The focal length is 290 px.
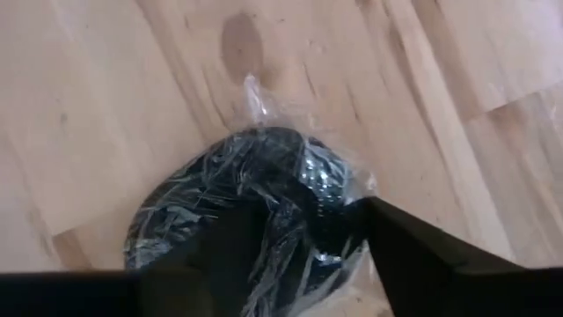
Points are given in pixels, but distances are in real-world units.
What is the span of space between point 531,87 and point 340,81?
5.9cm

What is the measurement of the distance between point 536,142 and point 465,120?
2.3 centimetres

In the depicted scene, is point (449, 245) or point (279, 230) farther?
point (279, 230)

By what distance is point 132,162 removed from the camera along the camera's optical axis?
9.8 cm

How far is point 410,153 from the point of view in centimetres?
9.1

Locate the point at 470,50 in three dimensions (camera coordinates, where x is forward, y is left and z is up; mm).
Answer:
(87, -57, 33)

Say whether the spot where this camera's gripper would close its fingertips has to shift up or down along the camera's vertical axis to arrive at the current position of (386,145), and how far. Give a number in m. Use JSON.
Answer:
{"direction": "up", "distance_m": 0.023}

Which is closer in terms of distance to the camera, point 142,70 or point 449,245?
point 449,245

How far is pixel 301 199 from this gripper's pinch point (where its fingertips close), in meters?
0.022

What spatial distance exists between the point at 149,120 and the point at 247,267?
5.8 centimetres

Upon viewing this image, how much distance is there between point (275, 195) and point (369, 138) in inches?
1.38

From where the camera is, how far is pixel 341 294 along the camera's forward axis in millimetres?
98

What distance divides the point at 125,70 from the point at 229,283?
0.250 ft

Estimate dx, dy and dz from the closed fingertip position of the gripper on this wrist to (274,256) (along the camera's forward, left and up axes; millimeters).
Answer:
(-18, 15, -13)

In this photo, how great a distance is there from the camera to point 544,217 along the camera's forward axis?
0.297ft

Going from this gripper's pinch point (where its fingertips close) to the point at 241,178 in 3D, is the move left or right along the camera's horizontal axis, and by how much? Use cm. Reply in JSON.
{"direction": "left", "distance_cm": 2.5}

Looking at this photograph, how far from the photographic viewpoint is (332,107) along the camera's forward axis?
3.60 inches

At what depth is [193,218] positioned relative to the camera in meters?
0.092

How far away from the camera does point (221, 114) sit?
9.4 centimetres

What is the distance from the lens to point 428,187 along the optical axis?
92 mm

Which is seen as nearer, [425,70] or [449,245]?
[449,245]

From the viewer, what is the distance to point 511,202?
0.298ft

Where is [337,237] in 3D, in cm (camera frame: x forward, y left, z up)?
(9.1, -1.6, -2.5)

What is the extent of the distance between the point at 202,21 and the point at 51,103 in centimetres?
6.0

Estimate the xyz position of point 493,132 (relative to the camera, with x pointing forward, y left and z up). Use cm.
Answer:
(8.9, -6.5, 0.8)
